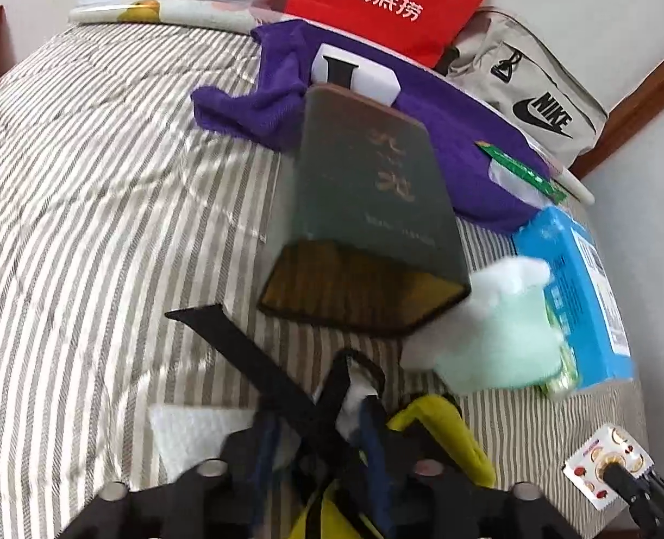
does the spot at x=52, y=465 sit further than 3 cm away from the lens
yes

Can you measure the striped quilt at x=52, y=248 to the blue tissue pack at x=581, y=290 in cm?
~34.2 cm

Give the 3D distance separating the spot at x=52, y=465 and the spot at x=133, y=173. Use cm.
~15.6 cm

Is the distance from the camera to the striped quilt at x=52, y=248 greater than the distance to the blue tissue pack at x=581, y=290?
no

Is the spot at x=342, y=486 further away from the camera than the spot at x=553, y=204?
no

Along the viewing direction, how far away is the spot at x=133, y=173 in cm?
~16.4 cm

